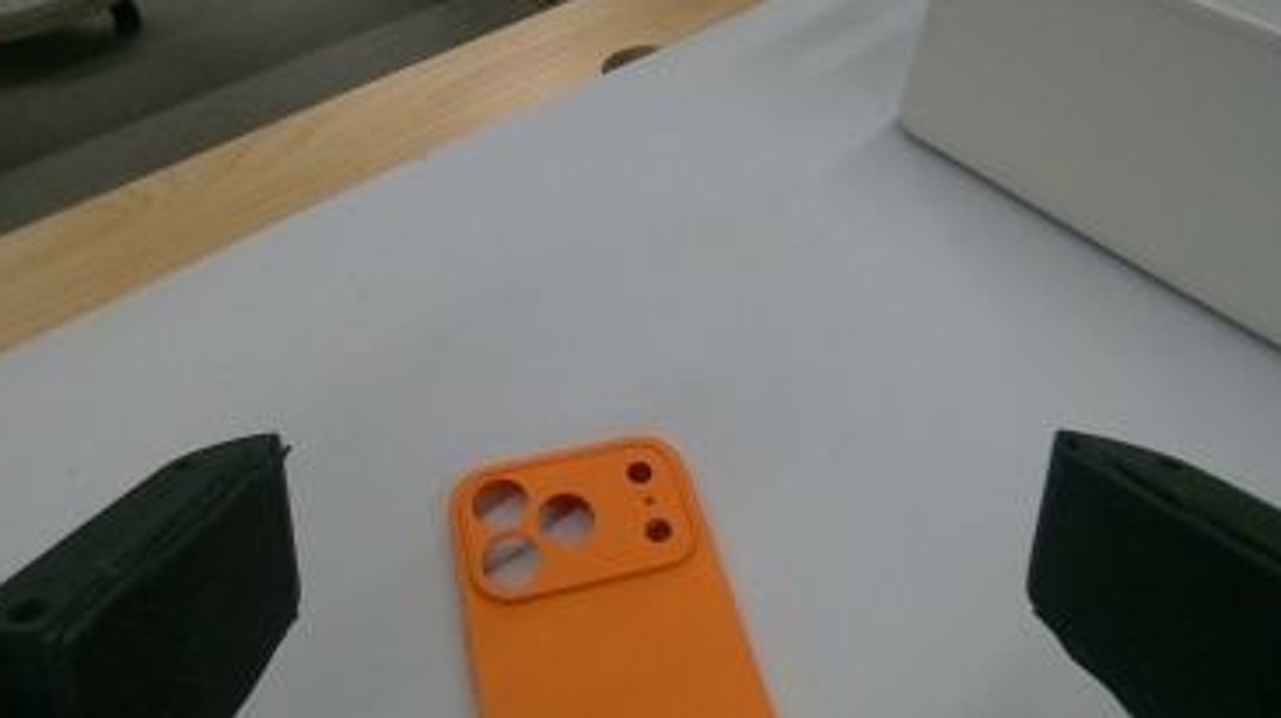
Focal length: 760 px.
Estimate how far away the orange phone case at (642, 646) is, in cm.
20.7
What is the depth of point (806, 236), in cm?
31.0
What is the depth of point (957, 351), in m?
0.277
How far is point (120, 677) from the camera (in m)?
0.059
